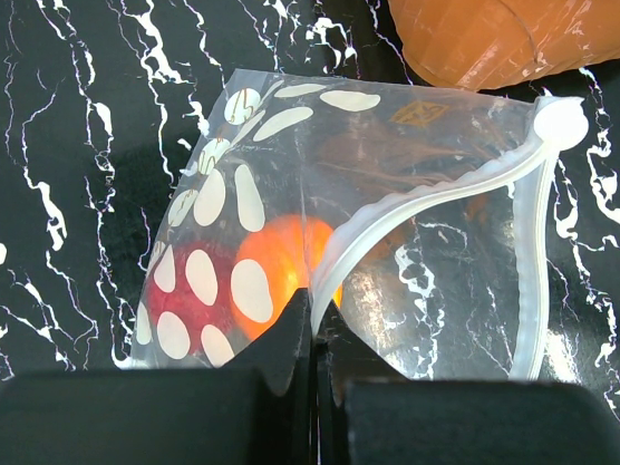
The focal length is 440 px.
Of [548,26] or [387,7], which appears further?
[387,7]

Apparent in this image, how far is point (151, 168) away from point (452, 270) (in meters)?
0.240

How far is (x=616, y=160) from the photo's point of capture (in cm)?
34.1

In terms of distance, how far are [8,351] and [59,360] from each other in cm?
3.7

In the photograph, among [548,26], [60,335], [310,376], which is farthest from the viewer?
[60,335]

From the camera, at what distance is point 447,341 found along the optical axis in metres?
0.322

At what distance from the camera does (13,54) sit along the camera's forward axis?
33.9 centimetres

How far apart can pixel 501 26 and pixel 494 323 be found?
20.6cm

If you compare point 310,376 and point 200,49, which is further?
point 200,49

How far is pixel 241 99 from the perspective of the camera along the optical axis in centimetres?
33.7

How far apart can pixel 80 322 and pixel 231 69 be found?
0.221 meters

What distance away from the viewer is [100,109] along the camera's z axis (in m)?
0.335

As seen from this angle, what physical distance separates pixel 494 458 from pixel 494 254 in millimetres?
325

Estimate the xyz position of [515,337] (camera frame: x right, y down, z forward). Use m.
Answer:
(0.157, 0.080, 0.322)

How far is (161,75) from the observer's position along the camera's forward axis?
33.9 cm

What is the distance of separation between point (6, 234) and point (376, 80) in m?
0.302

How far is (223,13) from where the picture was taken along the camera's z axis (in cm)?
34.6

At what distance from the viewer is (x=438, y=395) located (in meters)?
0.033

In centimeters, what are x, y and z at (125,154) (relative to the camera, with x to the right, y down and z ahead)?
(-13.9, -5.9, 33.2)

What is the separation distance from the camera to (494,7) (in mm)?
218

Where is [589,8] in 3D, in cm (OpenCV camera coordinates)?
(13.7, -11.0, 21.2)

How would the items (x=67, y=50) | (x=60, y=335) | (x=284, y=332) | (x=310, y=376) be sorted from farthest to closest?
1. (x=67, y=50)
2. (x=60, y=335)
3. (x=284, y=332)
4. (x=310, y=376)
